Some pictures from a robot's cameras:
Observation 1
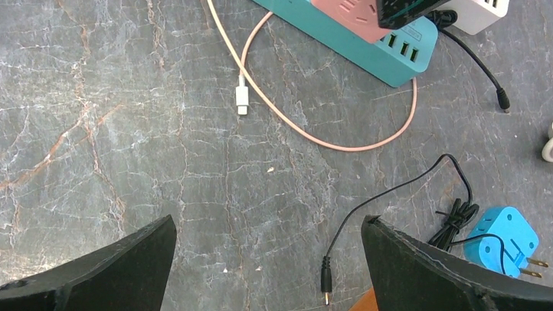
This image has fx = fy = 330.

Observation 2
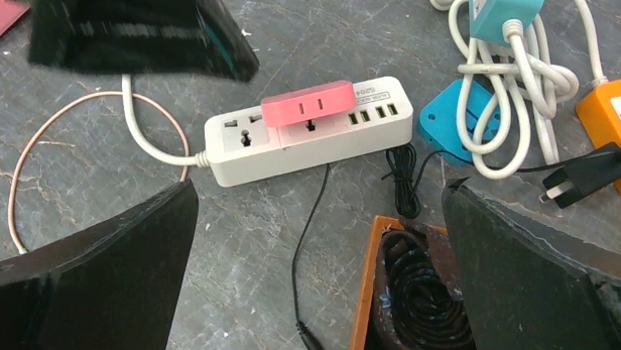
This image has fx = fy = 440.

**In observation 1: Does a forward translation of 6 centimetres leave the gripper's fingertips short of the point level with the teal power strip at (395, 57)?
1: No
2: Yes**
2

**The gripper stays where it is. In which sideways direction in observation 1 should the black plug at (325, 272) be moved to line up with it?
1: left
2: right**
1

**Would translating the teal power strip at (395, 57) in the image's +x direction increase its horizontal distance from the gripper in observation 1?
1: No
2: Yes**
2

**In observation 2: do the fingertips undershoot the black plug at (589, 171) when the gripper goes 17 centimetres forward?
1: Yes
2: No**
2

